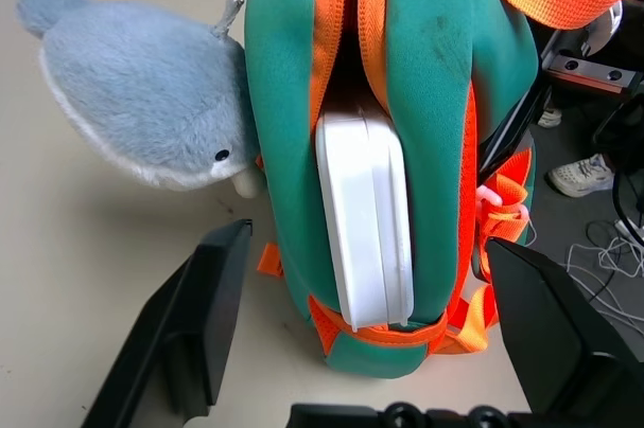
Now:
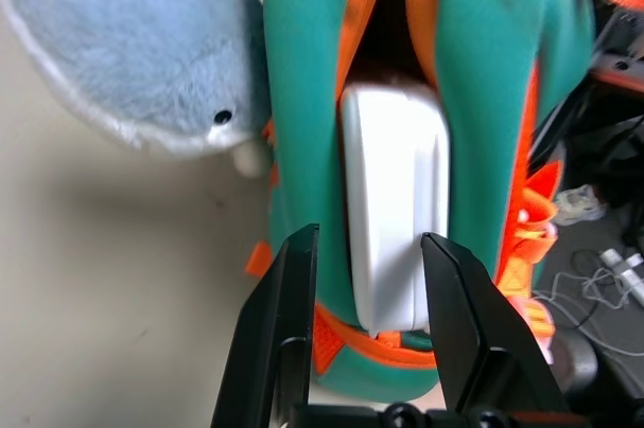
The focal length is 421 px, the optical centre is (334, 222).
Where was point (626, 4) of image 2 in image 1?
[554, 32]
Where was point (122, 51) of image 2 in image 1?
[140, 115]
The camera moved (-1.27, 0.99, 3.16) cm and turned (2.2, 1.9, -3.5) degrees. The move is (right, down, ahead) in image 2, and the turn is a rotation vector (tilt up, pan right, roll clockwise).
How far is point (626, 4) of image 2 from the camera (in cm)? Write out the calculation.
In image 1: (554, 32)
Lens distortion: small
With the camera's turn undone = (554, 32) rotated by (-2.2, -1.9, 3.5) degrees = (544, 67)
Disparity in x = 544 - 626 = -82 px
Pixels from centre = 544 - 334 = 210 px
Depth = (focal length * move right - pixels from centre * move ahead) / disparity = (421 * (-1.27) - 210 * 3.16) / (-82) = (-534.67 - 663.6) / (-82) = -1198.27 / (-82) = 14.6 cm
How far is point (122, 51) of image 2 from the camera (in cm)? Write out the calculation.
In image 1: (140, 115)
Lens distortion: small
With the camera's turn undone = (140, 115) rotated by (-2.2, -1.9, 3.5) degrees = (131, 118)
Disparity in y = 118 - 51 = 67 px
Pixels from centre = 118 - 222 = -104 px
Depth = (focal length * move down - pixels from centre * move ahead) / disparity = (421 * 0.99 - (-104) * 3.16) / 67 = (416.79 - (-328.64)) / 67 = 745.43 / 67 = 11.1 cm
